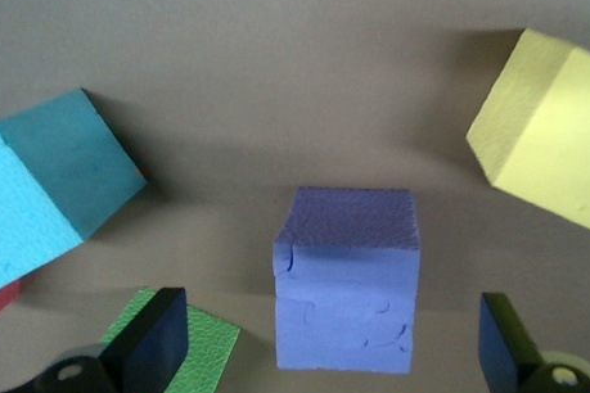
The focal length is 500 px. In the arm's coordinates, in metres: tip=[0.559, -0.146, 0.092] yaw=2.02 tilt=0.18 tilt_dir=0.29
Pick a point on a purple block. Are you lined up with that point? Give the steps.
Purple block: pixel (345, 249)
Spot straight below the gripper: (342, 257)
Error right in the picture ~ 0.002 m
Error up in the picture ~ 0.004 m
Picture right, in the arm's axes = (cos(yaw), sin(yaw)) = (cos(2.02), sin(2.02)) = (-0.434, 0.901)
Picture up, in the arm's axes = (-sin(yaw), cos(yaw)) = (-0.901, -0.434)
Move = error right * picture right + error up * picture up = 0.002 * (-0.434, 0.901) + 0.004 * (-0.901, -0.434) = (-0.004, 0.000) m
New position = tip + move = (0.559, -0.146) + (-0.004, 0.000) = (0.555, -0.146) m
Length of the move = sqrt((-0.004)**2 + 0.000**2) = 0.004 m
Lined up (within 0.02 m)? 0.004 < 0.02, so yes
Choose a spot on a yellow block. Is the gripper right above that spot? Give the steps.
Yellow block: pixel (571, 134)
Spot straight below the gripper: (342, 257)
Error right in the picture ~ 0.087 m
Error up in the picture ~ 0.051 m
Picture right, in the arm's axes = (cos(yaw), sin(yaw)) = (cos(2.02), sin(2.02)) = (-0.434, 0.901)
Picture up, in the arm's axes = (-sin(yaw), cos(yaw)) = (-0.901, -0.434)
Move = error right * picture right + error up * picture up = 0.087 * (-0.434, 0.901) + 0.051 * (-0.901, -0.434) = (-0.084, 0.056) m
New position = tip + move = (0.559, -0.146) + (-0.084, 0.056) = (0.475, -0.090) m
Length of the move = sqrt((-0.084)**2 + 0.056**2) = 0.101 m
Lined up (within 0.02 m)? 0.101 >= 0.02, so no
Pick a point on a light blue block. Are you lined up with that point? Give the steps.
Light blue block: pixel (40, 175)
Spot straight below the gripper: (342, 257)
Error right in the picture ~ -0.120 m
Error up in the picture ~ 0.037 m
Picture right, in the arm's axes = (cos(yaw), sin(yaw)) = (cos(2.02), sin(2.02)) = (-0.434, 0.901)
Picture up, in the arm's axes = (-sin(yaw), cos(yaw)) = (-0.901, -0.434)
Move = error right * picture right + error up * picture up = -0.120 * (-0.434, 0.901) + 0.037 * (-0.901, -0.434) = (0.019, -0.124) m
New position = tip + move = (0.559, -0.146) + (0.019, -0.124) = (0.578, -0.270) m
Length of the move = sqrt(0.019**2 + (-0.124)**2) = 0.125 m
Lined up (within 0.02 m)? 0.125 >= 0.02, so no
